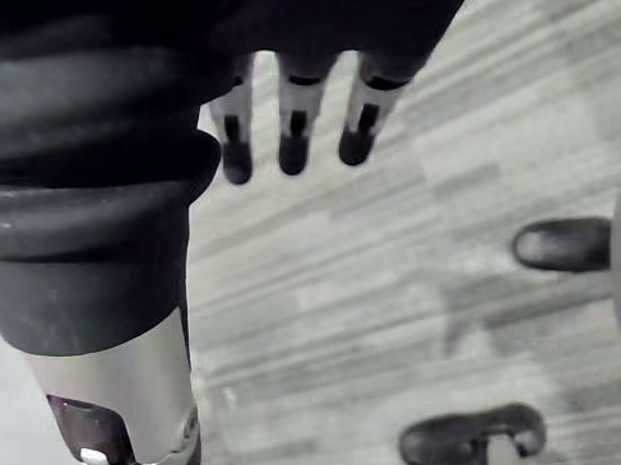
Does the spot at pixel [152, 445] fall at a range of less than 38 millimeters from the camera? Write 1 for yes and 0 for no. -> 0
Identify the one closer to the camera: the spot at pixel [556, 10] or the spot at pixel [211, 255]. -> the spot at pixel [556, 10]
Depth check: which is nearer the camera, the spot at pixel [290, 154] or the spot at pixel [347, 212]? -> the spot at pixel [290, 154]
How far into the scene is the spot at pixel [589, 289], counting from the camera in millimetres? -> 495 millimeters
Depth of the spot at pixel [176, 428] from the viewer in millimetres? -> 79 millimeters
